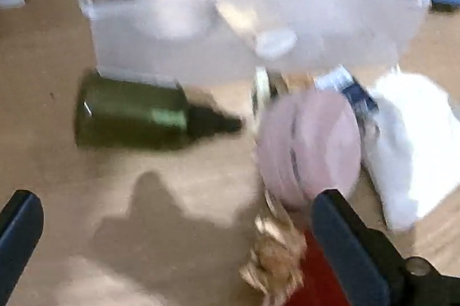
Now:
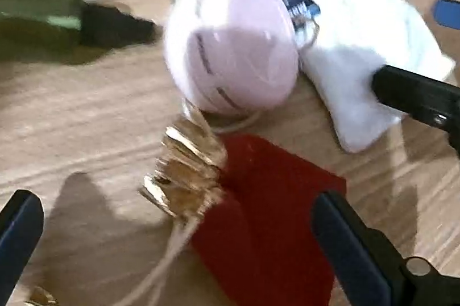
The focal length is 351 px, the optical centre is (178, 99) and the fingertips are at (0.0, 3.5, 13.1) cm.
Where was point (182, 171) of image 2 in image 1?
[275, 261]
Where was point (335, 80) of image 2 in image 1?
[387, 174]
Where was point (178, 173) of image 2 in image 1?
[273, 264]
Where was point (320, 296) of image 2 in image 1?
out of view
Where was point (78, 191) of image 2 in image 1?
[179, 268]
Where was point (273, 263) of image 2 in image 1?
out of view
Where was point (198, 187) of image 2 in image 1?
[286, 272]
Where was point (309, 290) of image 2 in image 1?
out of view
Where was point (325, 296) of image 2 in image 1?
out of view
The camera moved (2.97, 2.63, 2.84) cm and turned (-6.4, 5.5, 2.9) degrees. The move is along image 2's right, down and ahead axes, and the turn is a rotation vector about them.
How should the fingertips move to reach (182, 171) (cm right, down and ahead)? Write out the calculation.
In image 1: (275, 261)
Lens distortion: too large to triangulate
Estimated depth ≈ 11.5 cm
Right of the camera = (x - centre x) · depth / focal length = (182 - 178) · 11.5 / 351 = 0.1 cm
Down from the camera = (y - centre y) · depth / focal length = (171 - 99) · 11.5 / 351 = 2.4 cm
Offset = (right, down, depth) - fingertips = (0.1, 2.4, 11.5) - (0.0, 3.5, 13.1) = (0.1, -1.1, -1.6) cm
Would the fingertips close on that exact spot? maybe
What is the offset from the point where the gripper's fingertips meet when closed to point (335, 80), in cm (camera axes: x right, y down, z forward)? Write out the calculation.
In image 1: (387, 174)
Lens distortion: too large to triangulate
Estimated depth ≈ 16.5 cm
Right of the camera ≈ 7.9 cm
Down from the camera ≈ -0.9 cm
Offset = (right, down, depth) - fingertips = (7.9, -0.9, 16.5) - (0.0, 3.5, 13.1) = (7.9, -4.4, 3.4) cm
Would the fingertips close on that exact spot? no
